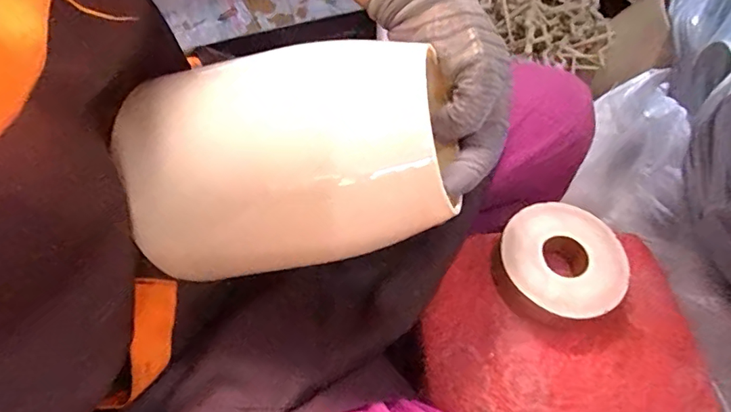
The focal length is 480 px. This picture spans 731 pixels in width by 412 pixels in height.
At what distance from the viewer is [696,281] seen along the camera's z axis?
48.5 cm

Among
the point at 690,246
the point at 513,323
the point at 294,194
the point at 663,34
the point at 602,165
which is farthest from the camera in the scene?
the point at 663,34

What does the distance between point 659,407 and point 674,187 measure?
0.843 feet

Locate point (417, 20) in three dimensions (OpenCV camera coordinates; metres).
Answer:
(0.032, -0.115, 0.300)

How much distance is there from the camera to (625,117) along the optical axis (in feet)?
1.90

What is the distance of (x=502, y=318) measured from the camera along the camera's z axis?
386 millimetres

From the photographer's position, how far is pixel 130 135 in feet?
0.90

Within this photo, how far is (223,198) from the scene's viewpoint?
277 millimetres

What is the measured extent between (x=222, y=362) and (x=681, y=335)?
35.1 centimetres

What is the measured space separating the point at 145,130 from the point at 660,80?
2.004 ft

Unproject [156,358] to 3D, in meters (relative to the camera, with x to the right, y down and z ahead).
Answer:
(-0.131, 0.095, 0.301)

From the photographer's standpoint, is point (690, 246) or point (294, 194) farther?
point (690, 246)

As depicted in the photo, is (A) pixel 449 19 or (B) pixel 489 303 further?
(B) pixel 489 303

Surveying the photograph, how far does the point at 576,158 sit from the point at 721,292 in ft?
0.65

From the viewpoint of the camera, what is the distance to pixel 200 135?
0.899ft

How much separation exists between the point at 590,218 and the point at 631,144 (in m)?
0.22

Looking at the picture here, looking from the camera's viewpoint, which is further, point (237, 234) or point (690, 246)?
point (690, 246)

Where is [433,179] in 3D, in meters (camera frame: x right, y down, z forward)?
(0.035, -0.013, 0.245)

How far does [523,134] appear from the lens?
0.42 meters

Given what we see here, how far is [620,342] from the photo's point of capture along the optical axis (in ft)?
1.25

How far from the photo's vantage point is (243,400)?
0.30 m

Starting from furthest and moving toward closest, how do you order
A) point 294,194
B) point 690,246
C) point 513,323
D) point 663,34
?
point 663,34, point 690,246, point 513,323, point 294,194

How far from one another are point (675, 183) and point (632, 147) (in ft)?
0.21
